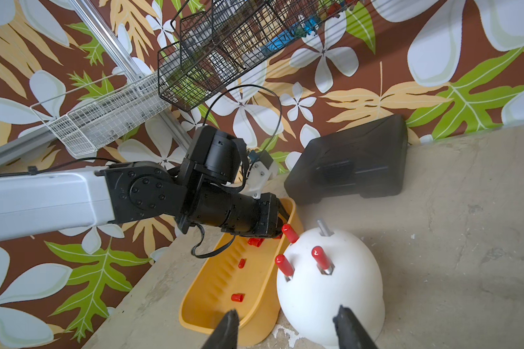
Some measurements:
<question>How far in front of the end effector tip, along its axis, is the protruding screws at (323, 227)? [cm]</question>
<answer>Something like 13.3 cm.</answer>
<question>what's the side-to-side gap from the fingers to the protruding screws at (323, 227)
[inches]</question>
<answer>1.5 in right, approximately.</answer>
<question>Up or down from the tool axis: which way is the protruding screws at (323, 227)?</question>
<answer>You'd move down.</answer>
